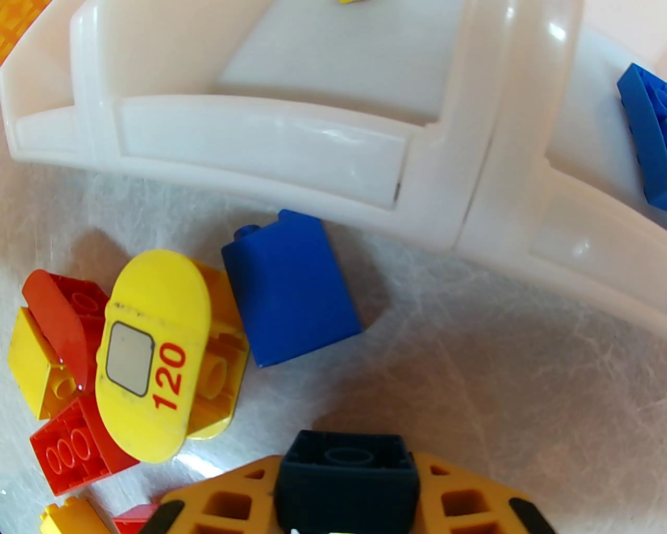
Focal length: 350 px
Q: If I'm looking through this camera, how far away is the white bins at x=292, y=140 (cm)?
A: 7.5
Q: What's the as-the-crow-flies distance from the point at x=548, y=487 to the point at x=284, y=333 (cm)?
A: 10.7
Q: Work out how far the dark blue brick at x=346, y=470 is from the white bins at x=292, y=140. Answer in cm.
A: 7.5
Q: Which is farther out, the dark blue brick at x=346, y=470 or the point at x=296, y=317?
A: point at x=296, y=317
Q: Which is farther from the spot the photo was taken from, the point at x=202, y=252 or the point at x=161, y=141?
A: point at x=202, y=252
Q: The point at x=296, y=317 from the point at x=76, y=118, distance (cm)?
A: 11.0
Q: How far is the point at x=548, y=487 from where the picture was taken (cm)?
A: 8.9
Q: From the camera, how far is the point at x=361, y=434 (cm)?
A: 9.7
